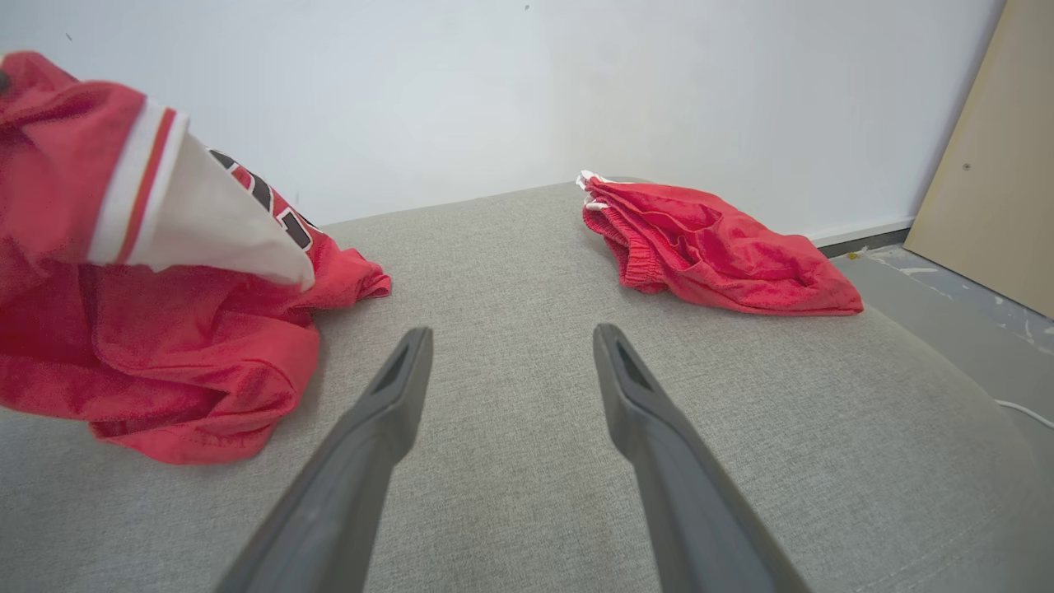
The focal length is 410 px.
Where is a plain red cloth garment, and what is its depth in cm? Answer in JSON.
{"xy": [693, 248], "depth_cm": 25.7}
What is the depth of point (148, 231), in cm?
15.1
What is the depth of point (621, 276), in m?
0.304
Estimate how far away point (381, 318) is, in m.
0.289
